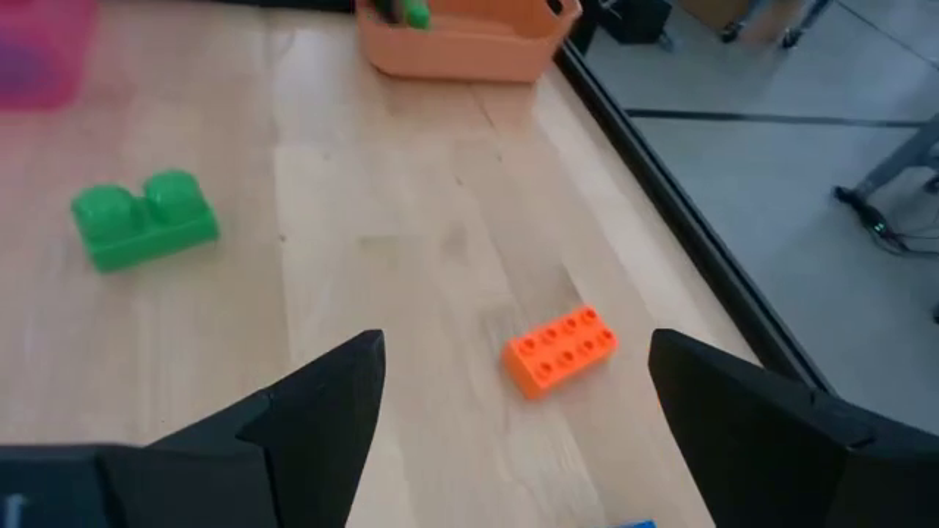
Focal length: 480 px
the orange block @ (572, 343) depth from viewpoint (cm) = 27.1
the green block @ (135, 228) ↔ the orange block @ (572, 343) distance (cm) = 24.5
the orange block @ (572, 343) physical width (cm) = 3.1
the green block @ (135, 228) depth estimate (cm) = 24.9
